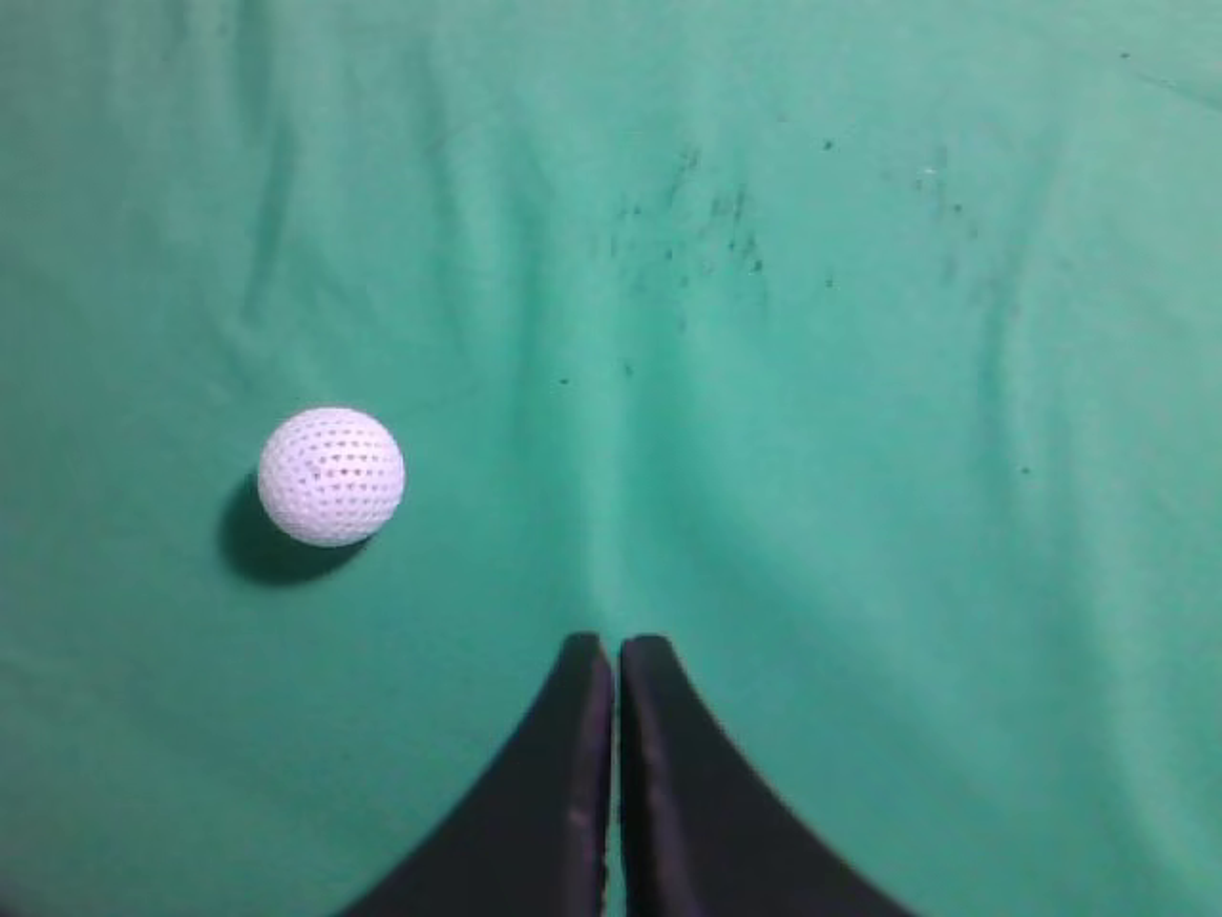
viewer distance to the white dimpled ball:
10 inches.
